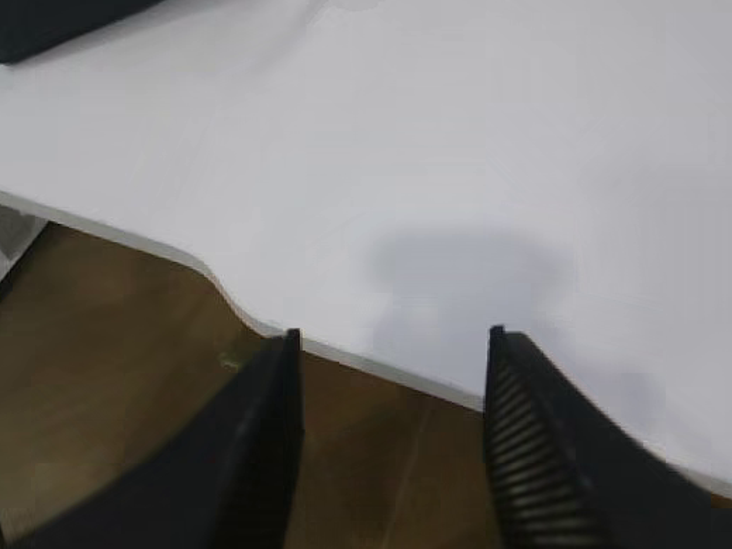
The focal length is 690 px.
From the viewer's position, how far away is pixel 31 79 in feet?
1.414

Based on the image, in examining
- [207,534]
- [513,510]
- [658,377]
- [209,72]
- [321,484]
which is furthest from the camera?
[321,484]

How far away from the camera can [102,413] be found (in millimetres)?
1248

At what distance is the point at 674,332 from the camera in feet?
1.128

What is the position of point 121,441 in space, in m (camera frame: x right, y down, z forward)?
(-0.414, 0.282, 1.223)

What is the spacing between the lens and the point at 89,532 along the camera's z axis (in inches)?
2.69

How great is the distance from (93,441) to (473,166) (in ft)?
3.398

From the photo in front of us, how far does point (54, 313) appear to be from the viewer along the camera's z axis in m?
1.344

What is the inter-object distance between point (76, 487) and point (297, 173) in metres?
0.985

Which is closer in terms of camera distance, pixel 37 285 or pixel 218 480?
pixel 218 480

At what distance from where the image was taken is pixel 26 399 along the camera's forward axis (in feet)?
4.139

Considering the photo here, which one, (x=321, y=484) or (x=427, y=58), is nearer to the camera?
(x=427, y=58)

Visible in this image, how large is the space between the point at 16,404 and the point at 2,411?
0.024 metres

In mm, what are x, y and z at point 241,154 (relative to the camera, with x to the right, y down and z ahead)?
(-72, -70, 402)

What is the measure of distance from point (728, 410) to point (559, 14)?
28.9 centimetres

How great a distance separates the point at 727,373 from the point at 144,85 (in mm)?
365

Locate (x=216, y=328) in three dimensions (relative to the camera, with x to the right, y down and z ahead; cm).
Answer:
(-28.2, 10.1, 132.8)

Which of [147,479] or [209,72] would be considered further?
[209,72]

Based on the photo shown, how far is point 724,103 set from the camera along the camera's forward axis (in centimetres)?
42.8

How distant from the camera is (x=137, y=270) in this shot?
139.0 cm

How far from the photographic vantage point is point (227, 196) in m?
0.386

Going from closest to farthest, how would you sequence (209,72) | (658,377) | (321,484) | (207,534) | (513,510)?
(207,534)
(513,510)
(658,377)
(209,72)
(321,484)

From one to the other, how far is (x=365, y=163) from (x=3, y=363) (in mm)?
1127
